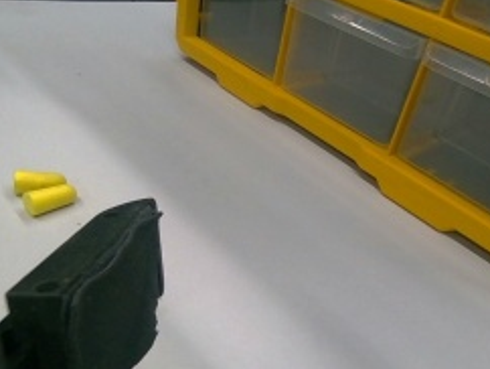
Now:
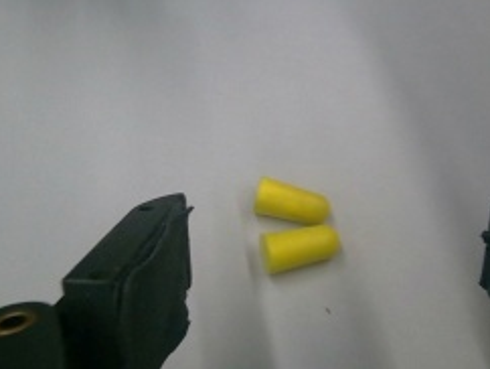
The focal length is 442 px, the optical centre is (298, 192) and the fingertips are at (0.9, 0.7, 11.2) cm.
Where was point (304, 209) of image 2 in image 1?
[49, 180]
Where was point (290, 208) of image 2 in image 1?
[39, 181]
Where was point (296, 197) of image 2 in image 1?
[42, 175]
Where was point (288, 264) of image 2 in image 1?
[46, 207]
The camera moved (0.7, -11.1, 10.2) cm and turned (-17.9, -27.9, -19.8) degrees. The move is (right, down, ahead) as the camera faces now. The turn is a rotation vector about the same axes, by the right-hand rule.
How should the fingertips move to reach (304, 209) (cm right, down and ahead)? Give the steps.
Same point in image 1: (49, 180)
Lens distortion: small
Without the rotation = (49, 180) rotated by (17.9, 27.9, 19.8) degrees = (316, 1)
Shift in y = 1 - 209 = -208 px
Pixels from centre = 1 - 192 = -191 px
Depth = (focal length * move down - pixels from centre * move ahead) / shift = (442 * (-11.1) - (-191) * 10.2) / (-208) = (-4906.2 - (-1948.2)) / (-208) = -2958 / (-208) = 14.2 cm
Right of the camera = (x - centre x) * depth / focal length = (304 - 298) * 14.2 / 442 = 0.2 cm
Down from the camera = (y - centre y) * depth / focal length = (209 - 192) * 14.2 / 442 = 0.5 cm
From the fingertips = (right, down, depth) - fingertips = (0.2, 0.5, 14.2) - (0.9, 0.7, 11.2) = (-0.7, -0.2, 3.0) cm
Is that point where the fingertips would close? no
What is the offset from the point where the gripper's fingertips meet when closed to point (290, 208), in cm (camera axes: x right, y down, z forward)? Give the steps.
Same point in image 1: (39, 181)
Lens distortion: small
Without the rotation = (39, 181) rotated by (17.9, 27.9, 19.8) degrees = (308, 0)
Shift in y = 0 - 208 = -208 px
Pixels from centre = 0 - 192 = -192 px
Depth = (focal length * move down - pixels from centre * move ahead) / shift = (442 * (-11.1) - (-192) * 10.2) / (-208) = (-4906.2 - (-1958.4)) / (-208) = -2947.8 / (-208) = 14.2 cm
Right of the camera = (x - centre x) * depth / focal length = (290 - 298) * 14.2 / 442 = -0.3 cm
Down from the camera = (y - centre y) * depth / focal length = (208 - 192) * 14.2 / 442 = 0.5 cm
From the fingertips = (right, down, depth) - fingertips = (-0.3, 0.5, 14.2) - (0.9, 0.7, 11.2) = (-1.2, -0.2, 3.0) cm
Is that point where the fingertips would close? no
